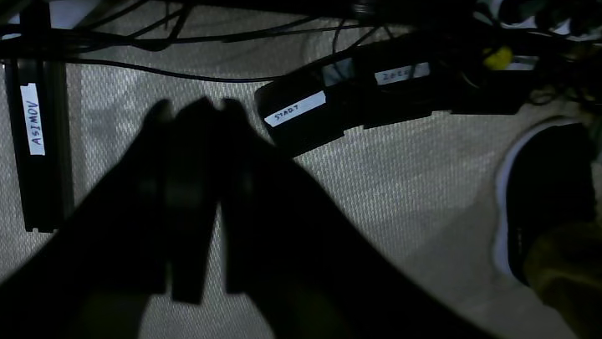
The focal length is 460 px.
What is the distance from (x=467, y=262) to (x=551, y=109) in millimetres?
270

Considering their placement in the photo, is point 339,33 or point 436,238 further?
point 436,238

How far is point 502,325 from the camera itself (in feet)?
2.965

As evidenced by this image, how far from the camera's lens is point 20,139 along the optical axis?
49.8 cm

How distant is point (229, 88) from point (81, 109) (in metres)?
0.183

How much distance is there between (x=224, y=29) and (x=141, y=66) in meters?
0.107

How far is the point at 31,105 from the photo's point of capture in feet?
1.574

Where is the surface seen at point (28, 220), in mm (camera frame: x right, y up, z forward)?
(-359, -68, 559)

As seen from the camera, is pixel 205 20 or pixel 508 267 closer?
pixel 205 20

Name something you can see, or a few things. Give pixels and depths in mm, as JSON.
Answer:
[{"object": "shoe", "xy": [544, 190], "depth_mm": 664}]

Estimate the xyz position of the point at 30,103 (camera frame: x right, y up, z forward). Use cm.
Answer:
(-30.6, 7.5, 47.8)

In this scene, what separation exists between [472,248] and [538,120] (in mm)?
224

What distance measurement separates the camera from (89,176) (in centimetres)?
57.4

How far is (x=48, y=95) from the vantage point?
0.481 meters

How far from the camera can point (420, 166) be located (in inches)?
26.06

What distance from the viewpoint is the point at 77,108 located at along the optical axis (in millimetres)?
522

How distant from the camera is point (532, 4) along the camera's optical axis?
43.7cm
